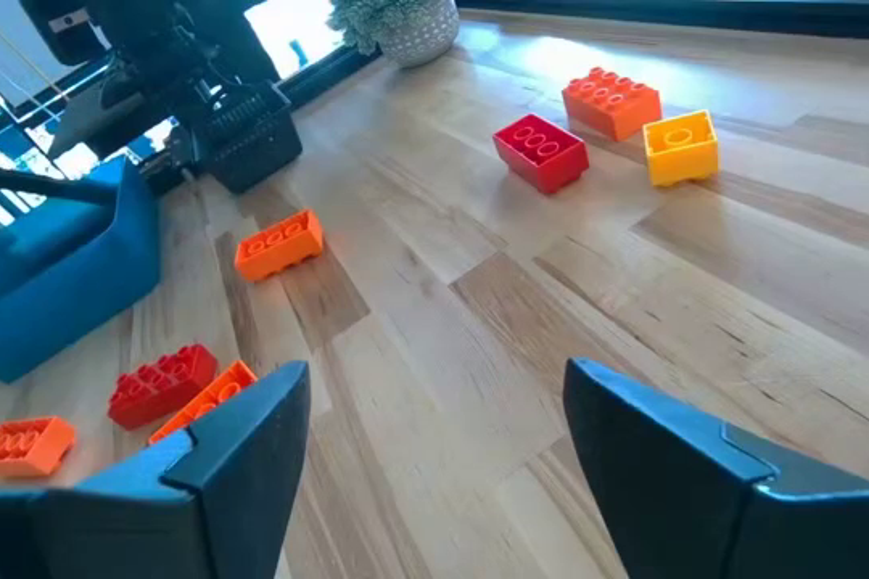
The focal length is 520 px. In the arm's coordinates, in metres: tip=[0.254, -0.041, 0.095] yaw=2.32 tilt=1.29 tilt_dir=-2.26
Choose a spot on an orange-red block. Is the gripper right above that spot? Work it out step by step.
Orange-red block: pixel (23, 451)
Spot straight below the gripper: below the image
Offset right in the image: about -0.311 m
Offset up in the image: about 0.120 m
Image right, in the arm's axes = (cos(yaw), sin(yaw)) = (cos(2.32), sin(2.32)) = (-0.681, 0.732)
Image up, in the arm's axes = (-sin(yaw), cos(yaw)) = (-0.732, -0.681)
Move = offset right * image right + offset up * image up = -0.311 * (-0.681, 0.732) + 0.120 * (-0.732, -0.681) = (0.124, -0.309) m
New position = tip + move = (0.254, -0.041) + (0.124, -0.309) = (0.378, -0.350) m
Length of the move = sqrt(0.124^2 + (-0.309)^2) = 0.333 m
Lined up (within 0.02 m)? 0.333 >= 0.02, so no
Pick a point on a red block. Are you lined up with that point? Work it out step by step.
Red block: pixel (541, 150)
Spot straight below the gripper: below the image
Offset right in the image: about 0.052 m
Offset up in the image: about 0.233 m
Image right, in the arm's axes = (cos(yaw), sin(yaw)) = (cos(2.32), sin(2.32)) = (-0.681, 0.732)
Image up, in the arm's axes = (-sin(yaw), cos(yaw)) = (-0.732, -0.681)
Move = offset right * image right + offset up * image up = 0.052 * (-0.681, 0.732) + 0.233 * (-0.732, -0.681) = (-0.206, -0.121) m
New position = tip + move = (0.254, -0.041) + (-0.206, -0.121) = (0.048, -0.162) m
Length of the move = sqrt((-0.206)^2 + (-0.121)^2) = 0.239 m
Lined up (within 0.02 m)? 0.239 >= 0.02, so no
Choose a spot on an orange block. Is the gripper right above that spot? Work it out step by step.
Orange block: pixel (288, 242)
Spot straight below the gripper: below the image
Offset right in the image: about -0.132 m
Offset up in the image: about 0.243 m
Image right, in the arm's axes = (cos(yaw), sin(yaw)) = (cos(2.32), sin(2.32)) = (-0.681, 0.732)
Image up, in the arm's axes = (-sin(yaw), cos(yaw)) = (-0.732, -0.681)
Move = offset right * image right + offset up * image up = -0.132 * (-0.681, 0.732) + 0.243 * (-0.732, -0.681) = (-0.088, -0.262) m
New position = tip + move = (0.254, -0.041) + (-0.088, -0.262) = (0.166, -0.303) m
Length of the move = sqrt((-0.088)^2 + (-0.262)^2) = 0.276 m
Lined up (within 0.02 m)? 0.276 >= 0.02, so no
